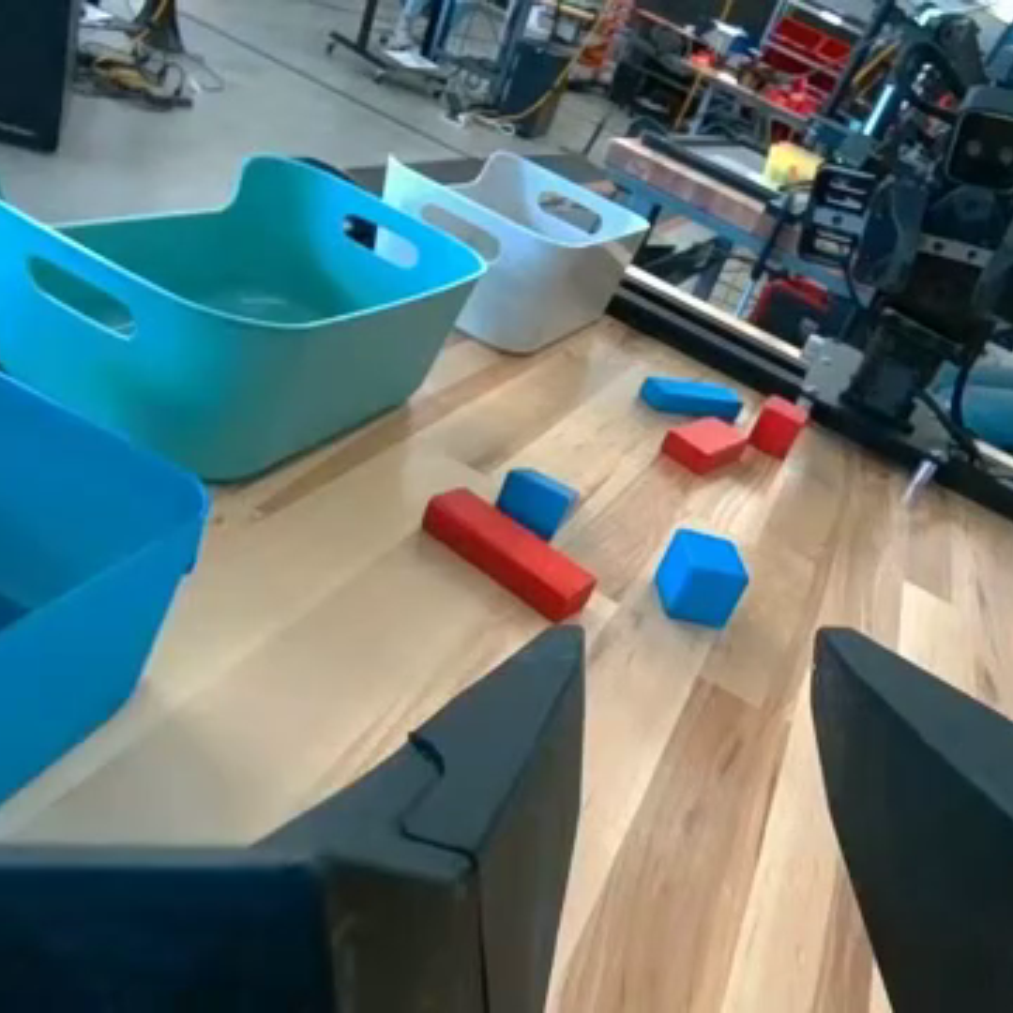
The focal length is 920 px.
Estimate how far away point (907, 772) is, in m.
0.081
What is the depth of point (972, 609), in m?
0.542
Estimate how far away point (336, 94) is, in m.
4.767
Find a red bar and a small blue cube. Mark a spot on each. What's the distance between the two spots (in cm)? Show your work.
Red bar: pixel (491, 538), depth ≈ 37.7 cm
Small blue cube: pixel (702, 578), depth ≈ 39.9 cm
Offset in the image plane ≈ 9.0 cm
Depth offset = 39.9 - 37.7 = 2.2 cm
Total distance = √(offset in the image plane² + depth offset²) = √(9.0² + 2.2²) = 9.3 cm
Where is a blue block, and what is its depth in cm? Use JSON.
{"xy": [671, 395], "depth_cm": 61.0}
